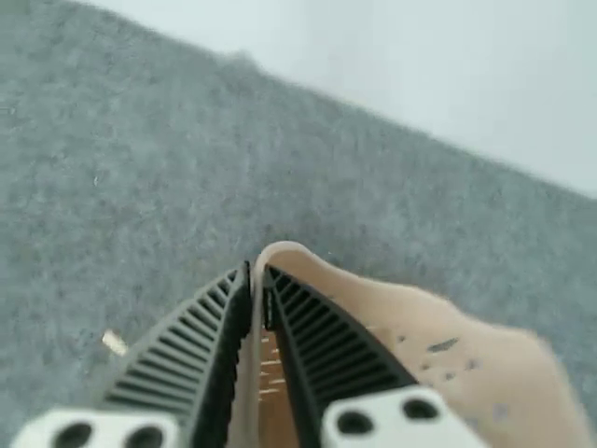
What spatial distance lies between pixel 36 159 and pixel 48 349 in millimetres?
128

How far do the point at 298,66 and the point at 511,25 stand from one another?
177 millimetres

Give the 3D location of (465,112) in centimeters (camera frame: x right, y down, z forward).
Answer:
(16.5, -11.9, 41.4)

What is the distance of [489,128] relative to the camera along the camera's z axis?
1.407ft

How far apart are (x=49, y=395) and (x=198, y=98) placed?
0.235 metres

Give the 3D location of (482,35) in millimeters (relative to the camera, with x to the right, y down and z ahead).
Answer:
(150, -160, 343)

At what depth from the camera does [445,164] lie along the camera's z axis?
0.398 m

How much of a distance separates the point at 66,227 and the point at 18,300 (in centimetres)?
5.2

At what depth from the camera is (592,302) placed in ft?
1.286

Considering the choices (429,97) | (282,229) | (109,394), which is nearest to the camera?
(109,394)

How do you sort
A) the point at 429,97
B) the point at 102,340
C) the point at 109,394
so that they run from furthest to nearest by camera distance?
1. the point at 429,97
2. the point at 102,340
3. the point at 109,394

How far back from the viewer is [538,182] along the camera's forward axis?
0.429 m

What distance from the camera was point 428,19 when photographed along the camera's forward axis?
1.109 ft

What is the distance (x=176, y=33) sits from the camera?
0.358 m

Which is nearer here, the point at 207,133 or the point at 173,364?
the point at 173,364

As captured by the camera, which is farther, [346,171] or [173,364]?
[346,171]

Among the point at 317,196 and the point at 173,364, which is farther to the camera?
the point at 317,196

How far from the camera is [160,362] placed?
9.0 cm

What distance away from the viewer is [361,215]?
35.0 centimetres

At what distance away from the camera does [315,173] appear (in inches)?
13.84

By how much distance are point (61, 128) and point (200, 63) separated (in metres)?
0.125

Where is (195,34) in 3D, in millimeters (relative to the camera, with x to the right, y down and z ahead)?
(-87, -170, 360)

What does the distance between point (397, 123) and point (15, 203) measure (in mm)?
315
